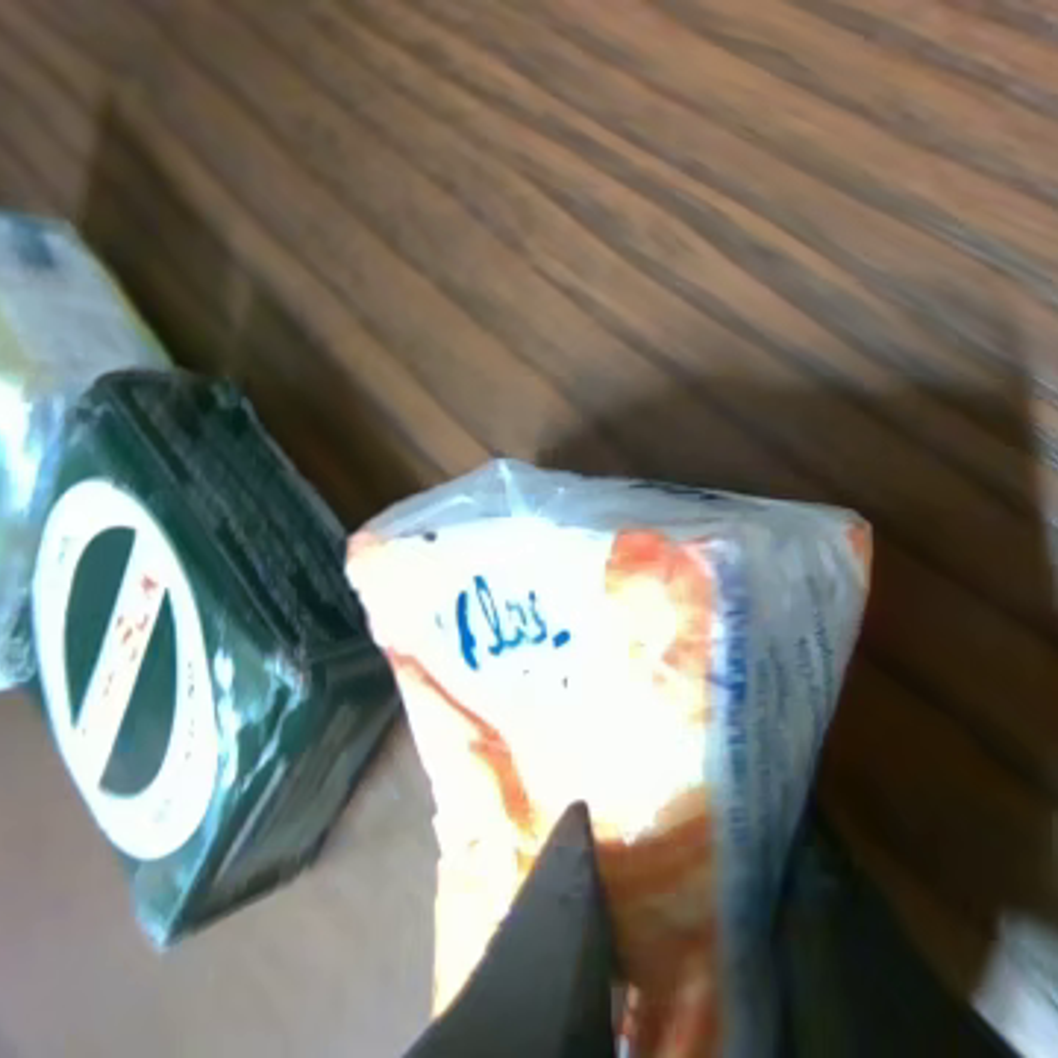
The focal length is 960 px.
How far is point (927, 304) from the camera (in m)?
0.089
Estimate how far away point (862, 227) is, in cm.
9.1
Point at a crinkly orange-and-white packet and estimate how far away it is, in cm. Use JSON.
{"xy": [612, 618], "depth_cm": 7.4}
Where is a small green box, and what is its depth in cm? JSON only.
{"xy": [216, 680], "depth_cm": 12.3}
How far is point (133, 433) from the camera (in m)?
0.136
